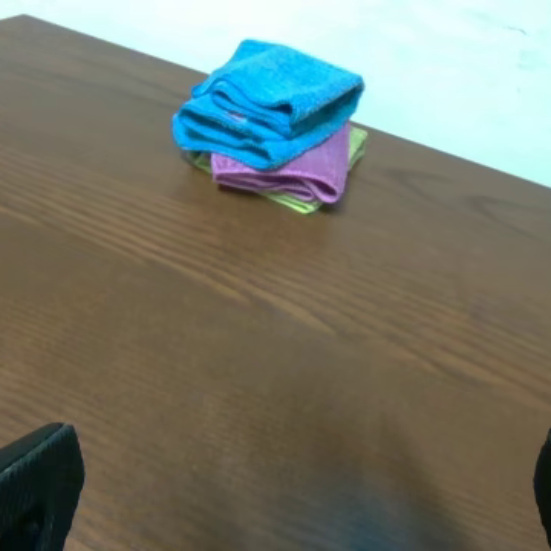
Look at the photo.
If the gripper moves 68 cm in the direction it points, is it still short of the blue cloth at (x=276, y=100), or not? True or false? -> false
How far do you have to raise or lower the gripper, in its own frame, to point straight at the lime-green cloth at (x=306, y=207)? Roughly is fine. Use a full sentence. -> The up/down offset of the lime-green cloth at (x=306, y=207) from the tool axis, in gripper coordinates, is 6 cm down.
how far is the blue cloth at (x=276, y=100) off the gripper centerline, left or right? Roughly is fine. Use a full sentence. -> To be in line with the blue cloth at (x=276, y=100), the fingertips should slide 2 cm left.
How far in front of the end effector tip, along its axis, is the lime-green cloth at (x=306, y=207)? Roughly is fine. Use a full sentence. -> To be level with the lime-green cloth at (x=306, y=207), the gripper must still advance 33 cm.
